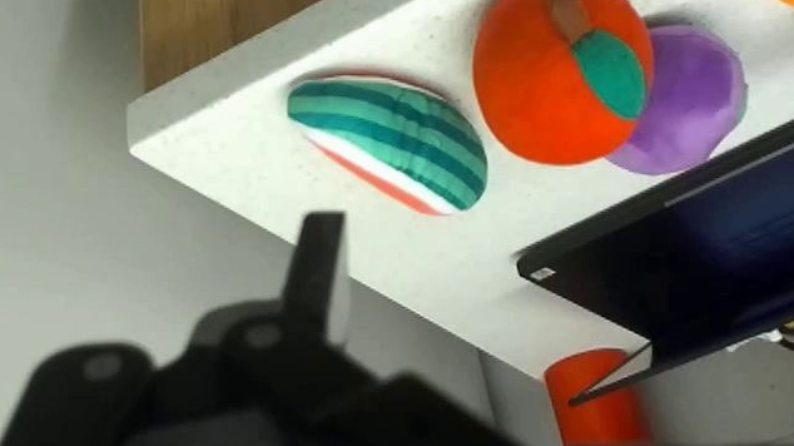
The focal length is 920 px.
the watermelon slice at pixel (396,139) span across (cm) = 5.2
the watermelon slice at pixel (396,139) length estimate (cm) = 10.7
nearer item, the watermelon slice at pixel (396,139) vs the dark panel at pixel (770,184) = watermelon slice
